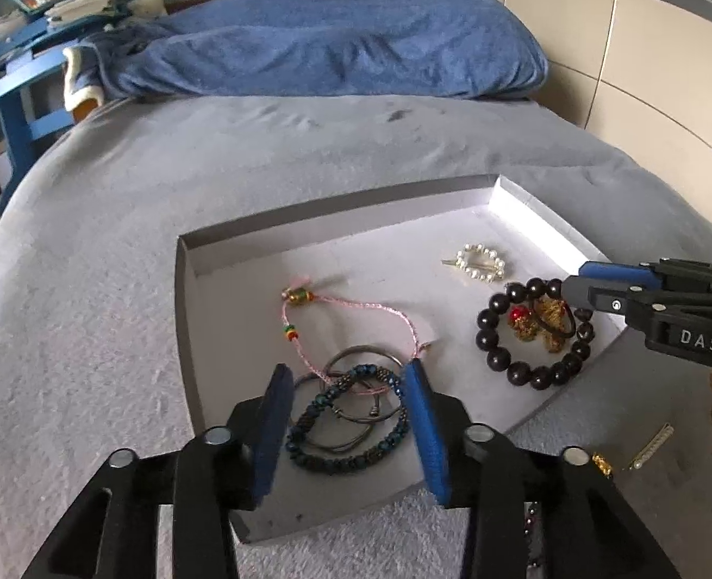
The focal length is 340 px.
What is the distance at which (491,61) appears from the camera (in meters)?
0.712

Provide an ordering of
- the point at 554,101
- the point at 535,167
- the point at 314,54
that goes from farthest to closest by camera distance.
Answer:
the point at 554,101 → the point at 314,54 → the point at 535,167

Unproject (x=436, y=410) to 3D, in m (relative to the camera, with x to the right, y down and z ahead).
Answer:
(0.023, 0.034, 0.089)

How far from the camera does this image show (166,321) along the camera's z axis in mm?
192

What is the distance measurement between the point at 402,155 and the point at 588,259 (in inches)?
10.26

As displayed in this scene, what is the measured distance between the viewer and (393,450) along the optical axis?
147mm

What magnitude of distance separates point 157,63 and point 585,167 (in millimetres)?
964

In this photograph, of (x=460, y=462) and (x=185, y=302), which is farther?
(x=185, y=302)

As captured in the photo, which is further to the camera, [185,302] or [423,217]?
[423,217]

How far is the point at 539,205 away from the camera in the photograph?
0.264m

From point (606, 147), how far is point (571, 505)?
3.017ft

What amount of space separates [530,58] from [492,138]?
21.34 inches

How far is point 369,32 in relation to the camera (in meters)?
0.718

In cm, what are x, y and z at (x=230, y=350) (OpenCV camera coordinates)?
(-7.2, 3.5, 18.0)

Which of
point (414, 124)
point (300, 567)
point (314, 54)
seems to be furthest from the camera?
point (314, 54)

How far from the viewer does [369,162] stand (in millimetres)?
377

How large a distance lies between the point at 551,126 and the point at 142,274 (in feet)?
2.888

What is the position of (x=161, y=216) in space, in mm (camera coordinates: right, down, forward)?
(-186, -70, 276)

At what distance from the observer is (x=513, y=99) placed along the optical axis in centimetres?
81.8

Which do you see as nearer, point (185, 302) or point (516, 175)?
point (185, 302)

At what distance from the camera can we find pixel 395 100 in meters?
0.655

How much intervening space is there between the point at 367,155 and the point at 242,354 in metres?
0.304

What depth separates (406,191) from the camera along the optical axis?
10.28 inches
